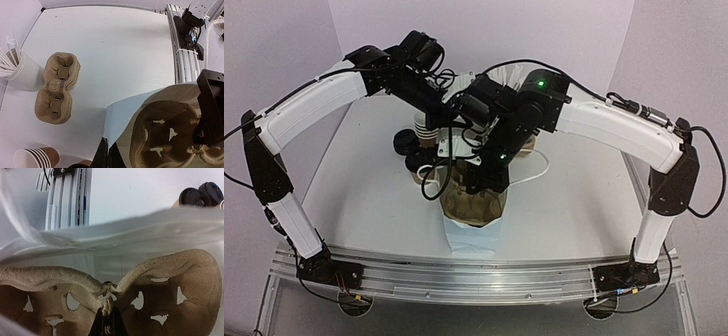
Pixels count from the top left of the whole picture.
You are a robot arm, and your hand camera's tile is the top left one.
the aluminium rail at (185, 59) distance from lens - 0.396 metres
range to pixel (123, 96) - 0.375 metres
camera depth of pixel (143, 10) - 0.506 metres
measured distance pixel (105, 61) to the aluminium rail at (185, 59) - 0.313 metres
pixel (31, 146) z distance from camera - 0.329 metres
range pixel (123, 96) to pixel (75, 161) - 0.267 metres
camera-to-pixel (75, 161) distance - 0.313 metres
